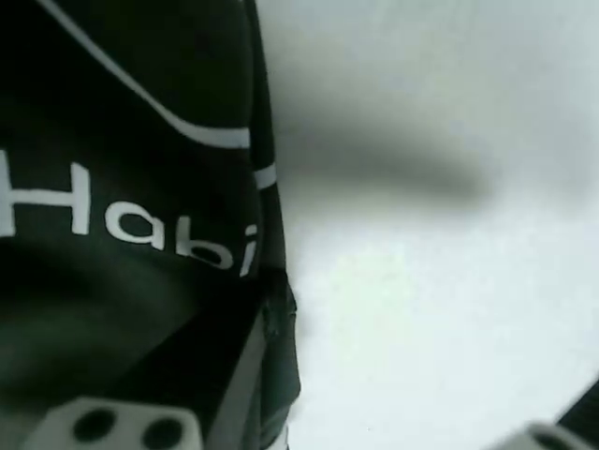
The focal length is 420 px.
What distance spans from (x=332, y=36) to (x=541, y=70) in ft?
0.172

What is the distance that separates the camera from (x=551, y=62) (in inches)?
4.01

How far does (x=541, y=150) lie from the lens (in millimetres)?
113

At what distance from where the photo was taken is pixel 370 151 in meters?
0.104

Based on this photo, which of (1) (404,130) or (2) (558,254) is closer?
(1) (404,130)

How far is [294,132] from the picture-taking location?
100 millimetres

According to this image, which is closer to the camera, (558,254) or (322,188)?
(322,188)

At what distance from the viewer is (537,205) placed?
121mm

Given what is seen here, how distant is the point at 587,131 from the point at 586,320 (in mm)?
72

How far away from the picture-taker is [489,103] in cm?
10.4

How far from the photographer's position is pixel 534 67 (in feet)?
0.334

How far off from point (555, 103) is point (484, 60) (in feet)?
0.078

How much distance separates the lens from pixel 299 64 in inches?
3.65

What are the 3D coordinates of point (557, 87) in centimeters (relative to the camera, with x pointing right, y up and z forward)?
(6.5, 3.2, 10.5)

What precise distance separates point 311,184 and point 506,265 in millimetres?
69

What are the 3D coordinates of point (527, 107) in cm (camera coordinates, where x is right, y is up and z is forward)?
(5.8, 2.8, 10.6)

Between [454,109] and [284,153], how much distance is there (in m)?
0.042

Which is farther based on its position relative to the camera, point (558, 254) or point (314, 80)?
point (558, 254)

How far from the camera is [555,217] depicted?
0.124 m

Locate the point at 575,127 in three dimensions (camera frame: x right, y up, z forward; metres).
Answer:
(0.073, 0.024, 0.110)
